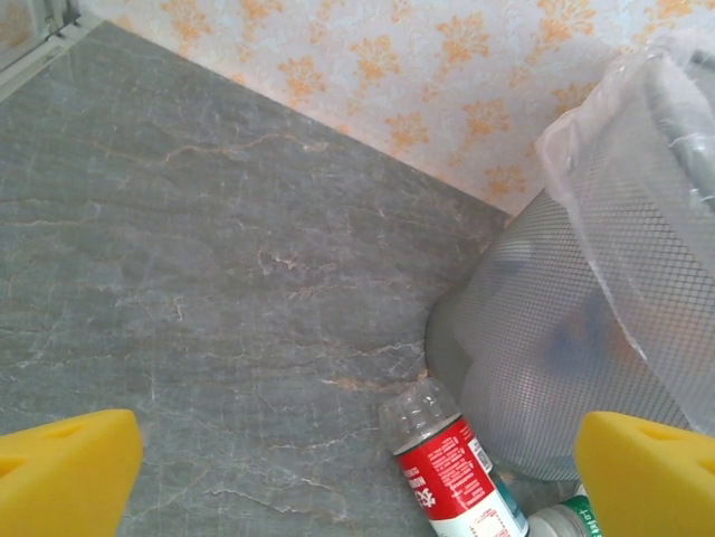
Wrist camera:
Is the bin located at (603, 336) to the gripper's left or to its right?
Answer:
Right
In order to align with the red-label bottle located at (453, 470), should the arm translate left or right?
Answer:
Right
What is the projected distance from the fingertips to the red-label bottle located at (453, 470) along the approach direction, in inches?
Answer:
6.0 inches
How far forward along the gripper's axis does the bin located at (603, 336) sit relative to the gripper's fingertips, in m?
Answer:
0.150 metres
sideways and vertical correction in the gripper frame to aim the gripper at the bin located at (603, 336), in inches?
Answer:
Right 5.8 inches, down 3.0 inches
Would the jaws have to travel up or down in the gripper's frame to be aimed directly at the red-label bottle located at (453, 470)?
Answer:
Down
